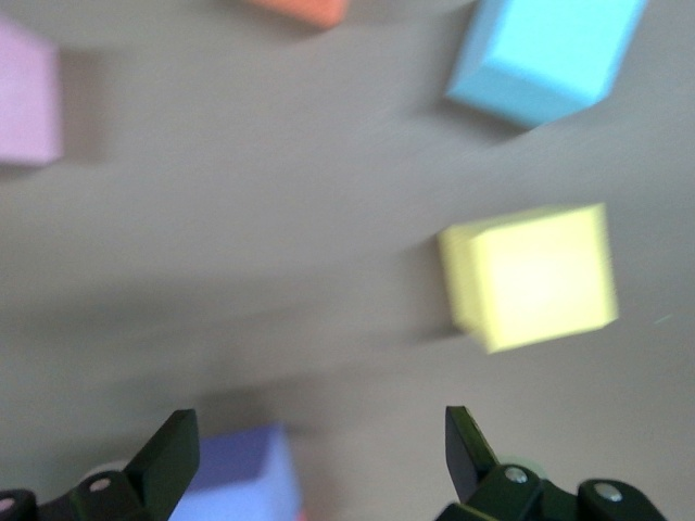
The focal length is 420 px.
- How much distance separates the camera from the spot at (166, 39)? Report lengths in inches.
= 9.3
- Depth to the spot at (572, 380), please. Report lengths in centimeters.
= 27.8
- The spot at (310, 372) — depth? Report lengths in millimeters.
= 267
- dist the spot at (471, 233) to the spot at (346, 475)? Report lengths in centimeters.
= 18.1
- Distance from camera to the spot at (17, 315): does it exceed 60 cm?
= no
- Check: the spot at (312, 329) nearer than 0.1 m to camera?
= no
